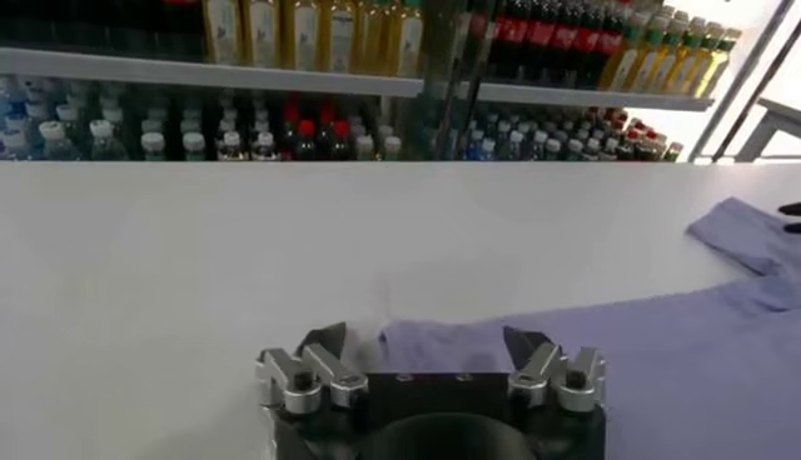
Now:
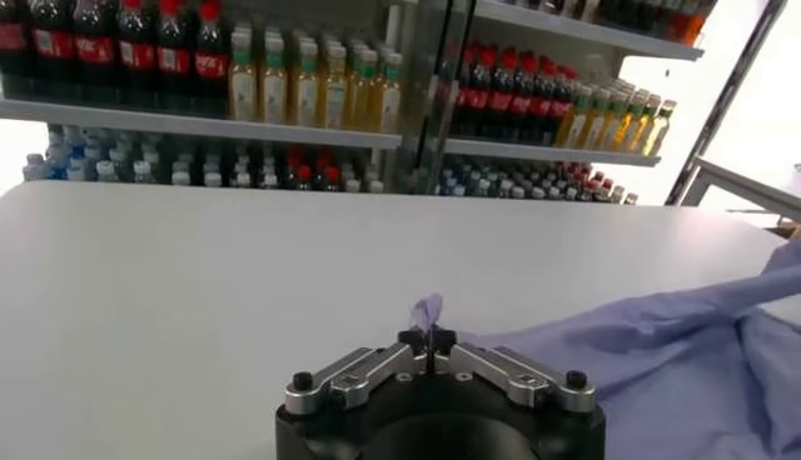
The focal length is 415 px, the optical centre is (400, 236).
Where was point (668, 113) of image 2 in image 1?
[730, 45]
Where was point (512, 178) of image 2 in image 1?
[543, 128]
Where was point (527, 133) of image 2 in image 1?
[569, 73]
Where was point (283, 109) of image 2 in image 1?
[276, 47]
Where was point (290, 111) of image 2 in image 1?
[286, 50]
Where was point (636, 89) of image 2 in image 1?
[690, 17]
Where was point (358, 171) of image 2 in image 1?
[369, 125]
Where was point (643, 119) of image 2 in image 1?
[700, 53]
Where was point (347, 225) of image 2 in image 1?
[401, 218]
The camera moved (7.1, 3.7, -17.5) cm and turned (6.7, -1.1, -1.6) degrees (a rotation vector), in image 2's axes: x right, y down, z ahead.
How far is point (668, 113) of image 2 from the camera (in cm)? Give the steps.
Same point in image 1: (730, 45)
Lens distortion: small
With the camera's turn undone = (730, 45) rotated by (-6.7, 1.1, 1.6) degrees = (733, 108)
Shift in x = 733 - 668 = 65 px
Pixels from centre = 733 - 400 = 333 px
Depth = (focal length * move right - pixels from centre * move ahead) / shift = (415 * 7.1 - 333 * (-17.5)) / 65 = (2946.5 - (-5827.5)) / 65 = 8774 / 65 = 135.0 cm
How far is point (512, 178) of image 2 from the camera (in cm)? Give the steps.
Same point in image 1: (543, 128)
Lens distortion: small
With the camera's turn undone = (543, 128) rotated by (-6.7, 1.1, 1.6) degrees = (551, 182)
Shift in x = 551 - 512 = 39 px
Pixels from centre = 551 - 400 = 151 px
Depth = (focal length * move right - pixels from centre * move ahead) / shift = (415 * 7.1 - 151 * (-17.5)) / 39 = (2946.5 - (-2642.5)) / 39 = 5589 / 39 = 143.3 cm
